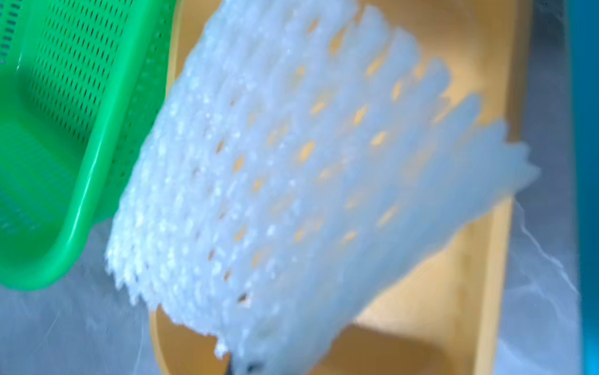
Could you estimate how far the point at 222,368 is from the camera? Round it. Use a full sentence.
The point at 222,368 lies at roughly 24 cm from the camera.
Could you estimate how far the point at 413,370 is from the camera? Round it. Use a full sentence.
The point at 413,370 lies at roughly 24 cm from the camera.
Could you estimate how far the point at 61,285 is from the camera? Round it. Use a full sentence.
The point at 61,285 lies at roughly 34 cm from the camera.
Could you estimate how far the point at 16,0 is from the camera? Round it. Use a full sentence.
The point at 16,0 lies at roughly 31 cm from the camera.
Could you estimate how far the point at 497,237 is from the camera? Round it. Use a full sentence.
The point at 497,237 lies at roughly 16 cm from the camera.
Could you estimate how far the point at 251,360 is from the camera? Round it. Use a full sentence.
The point at 251,360 lies at roughly 8 cm from the camera.
